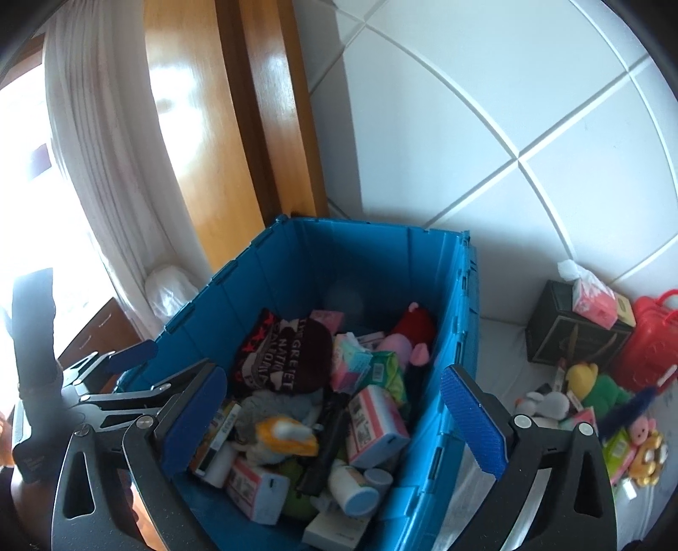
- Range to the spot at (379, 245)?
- I'd say 52.2 cm.
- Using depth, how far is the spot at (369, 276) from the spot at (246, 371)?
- Close to 32.9 cm.
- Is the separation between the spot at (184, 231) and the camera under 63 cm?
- No.
